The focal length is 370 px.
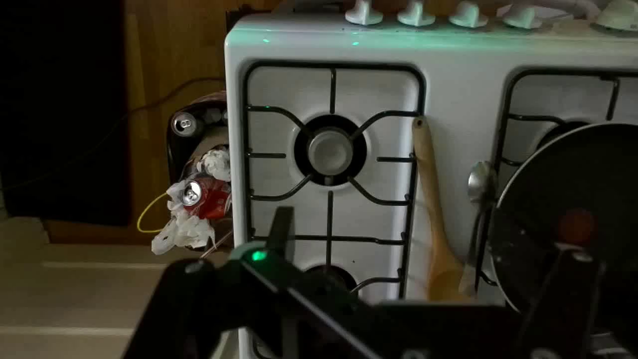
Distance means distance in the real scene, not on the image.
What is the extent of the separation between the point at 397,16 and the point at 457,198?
0.26 metres

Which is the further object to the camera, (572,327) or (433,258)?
(433,258)

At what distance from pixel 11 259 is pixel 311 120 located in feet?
5.02

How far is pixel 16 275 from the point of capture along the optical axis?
1.34 metres

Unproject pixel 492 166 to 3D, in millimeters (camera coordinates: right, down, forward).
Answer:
(227, -19, 485)

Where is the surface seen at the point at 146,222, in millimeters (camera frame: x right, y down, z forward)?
(-733, 176, 1530)

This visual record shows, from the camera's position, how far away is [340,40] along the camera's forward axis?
0.45 meters

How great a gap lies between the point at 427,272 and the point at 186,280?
48.1cm

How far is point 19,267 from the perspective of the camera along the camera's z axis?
139.4 cm

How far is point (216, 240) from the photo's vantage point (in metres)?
0.81

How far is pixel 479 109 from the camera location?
46.5 centimetres

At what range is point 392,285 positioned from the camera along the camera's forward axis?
22.00 inches

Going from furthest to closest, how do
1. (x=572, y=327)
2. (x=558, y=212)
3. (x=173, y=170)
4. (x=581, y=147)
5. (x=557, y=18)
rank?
(x=173, y=170) > (x=557, y=18) > (x=558, y=212) > (x=581, y=147) > (x=572, y=327)

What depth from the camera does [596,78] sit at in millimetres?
455

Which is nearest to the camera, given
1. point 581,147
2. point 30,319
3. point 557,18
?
point 581,147

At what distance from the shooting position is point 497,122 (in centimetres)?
47.0

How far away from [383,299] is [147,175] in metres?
1.23

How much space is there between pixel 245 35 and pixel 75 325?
1.12 meters

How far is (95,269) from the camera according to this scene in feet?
4.61

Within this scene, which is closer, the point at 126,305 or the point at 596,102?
the point at 596,102

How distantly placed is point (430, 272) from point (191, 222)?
497mm

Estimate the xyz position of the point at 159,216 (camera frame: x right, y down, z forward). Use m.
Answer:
(-0.672, 0.150, 1.519)

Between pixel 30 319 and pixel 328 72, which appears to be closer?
pixel 328 72
